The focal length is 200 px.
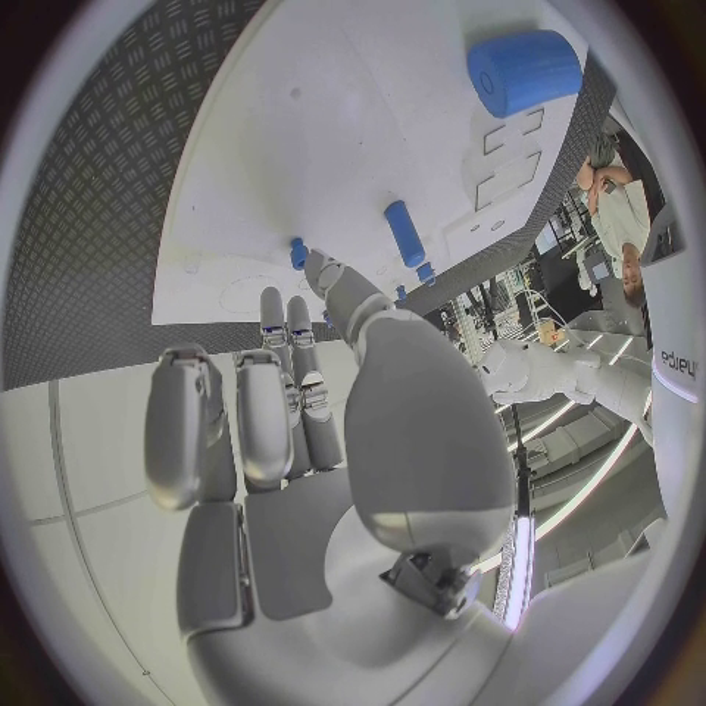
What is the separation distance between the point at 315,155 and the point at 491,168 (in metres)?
0.14

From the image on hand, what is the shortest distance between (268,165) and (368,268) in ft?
0.53

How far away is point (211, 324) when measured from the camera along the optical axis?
8.08 inches

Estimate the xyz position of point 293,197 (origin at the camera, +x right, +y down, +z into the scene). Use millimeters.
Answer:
(-32, -75, 104)

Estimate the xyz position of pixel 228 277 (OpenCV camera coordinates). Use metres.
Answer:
(-0.100, -0.051, 0.147)

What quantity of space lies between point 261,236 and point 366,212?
7.9 centimetres

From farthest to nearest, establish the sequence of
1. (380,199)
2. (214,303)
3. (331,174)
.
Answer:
(214,303)
(380,199)
(331,174)

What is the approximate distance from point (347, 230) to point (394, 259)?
9.7 cm

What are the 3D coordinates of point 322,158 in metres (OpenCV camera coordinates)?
(-0.013, -0.084, 0.087)

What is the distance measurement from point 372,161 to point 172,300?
7.06 inches

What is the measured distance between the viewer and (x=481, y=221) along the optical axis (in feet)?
0.62

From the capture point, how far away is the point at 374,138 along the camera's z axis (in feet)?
0.28

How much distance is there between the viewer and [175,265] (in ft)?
0.34

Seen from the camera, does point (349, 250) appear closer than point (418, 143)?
No

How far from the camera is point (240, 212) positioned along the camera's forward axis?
0.10 metres

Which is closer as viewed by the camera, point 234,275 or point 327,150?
point 327,150

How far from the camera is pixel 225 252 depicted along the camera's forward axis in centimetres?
11.9

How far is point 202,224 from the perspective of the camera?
0.294ft

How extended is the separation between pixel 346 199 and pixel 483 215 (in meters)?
0.18

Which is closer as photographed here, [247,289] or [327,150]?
[327,150]

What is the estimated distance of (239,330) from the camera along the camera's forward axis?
0.825 feet

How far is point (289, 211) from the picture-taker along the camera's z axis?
0.367 feet

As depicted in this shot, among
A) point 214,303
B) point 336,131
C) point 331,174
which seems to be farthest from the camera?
point 214,303
